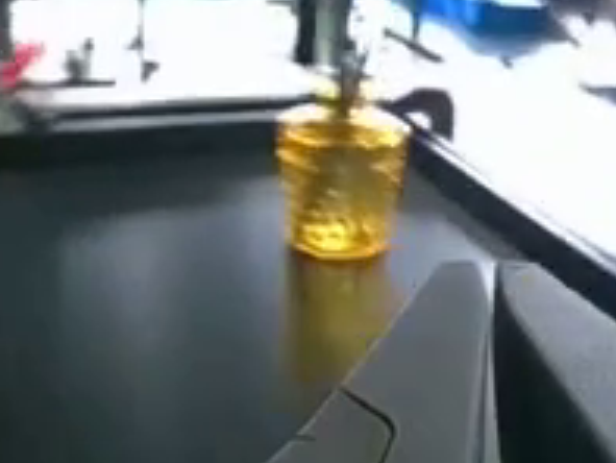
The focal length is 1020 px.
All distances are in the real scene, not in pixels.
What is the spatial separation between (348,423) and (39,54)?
72.6cm

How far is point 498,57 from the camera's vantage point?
14.844 ft

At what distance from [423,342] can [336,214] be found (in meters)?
0.509

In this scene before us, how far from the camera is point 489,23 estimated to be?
488.3cm

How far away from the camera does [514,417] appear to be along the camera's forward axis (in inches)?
3.61

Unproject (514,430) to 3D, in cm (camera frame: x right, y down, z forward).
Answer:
(1.9, 1.8, 9.2)

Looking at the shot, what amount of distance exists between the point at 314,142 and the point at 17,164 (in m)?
0.257

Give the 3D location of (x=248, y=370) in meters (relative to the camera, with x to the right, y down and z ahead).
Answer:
(-0.026, 0.064, 0.485)

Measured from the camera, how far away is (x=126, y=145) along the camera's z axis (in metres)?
0.761

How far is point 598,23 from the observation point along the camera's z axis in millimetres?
4993

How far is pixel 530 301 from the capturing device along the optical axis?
0.304 ft

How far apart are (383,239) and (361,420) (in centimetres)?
54.3

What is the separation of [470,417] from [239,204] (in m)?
0.617

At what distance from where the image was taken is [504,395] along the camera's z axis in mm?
93

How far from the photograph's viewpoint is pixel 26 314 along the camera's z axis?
0.528 m

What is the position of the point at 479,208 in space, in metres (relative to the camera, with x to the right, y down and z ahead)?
(0.118, -0.016, 0.680)

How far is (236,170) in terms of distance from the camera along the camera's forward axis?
0.746 m
